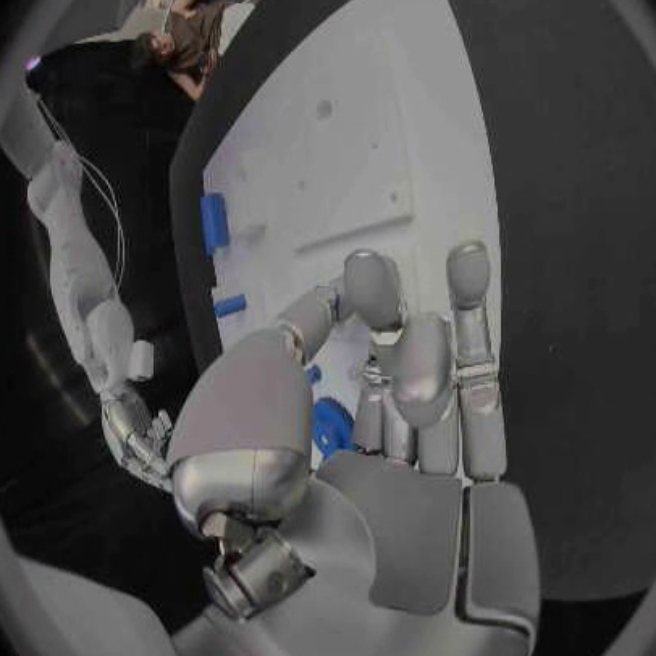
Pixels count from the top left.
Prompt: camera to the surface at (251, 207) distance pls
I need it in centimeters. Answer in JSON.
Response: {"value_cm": 22.1}

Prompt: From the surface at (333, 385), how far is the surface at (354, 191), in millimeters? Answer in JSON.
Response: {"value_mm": 133}

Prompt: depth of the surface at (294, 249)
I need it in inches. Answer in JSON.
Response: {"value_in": 7.5}

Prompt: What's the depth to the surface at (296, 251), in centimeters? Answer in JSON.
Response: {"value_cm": 18.9}

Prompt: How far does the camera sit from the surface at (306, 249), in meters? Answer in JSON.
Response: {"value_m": 0.181}

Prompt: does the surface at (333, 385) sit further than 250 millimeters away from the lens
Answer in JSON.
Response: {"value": false}

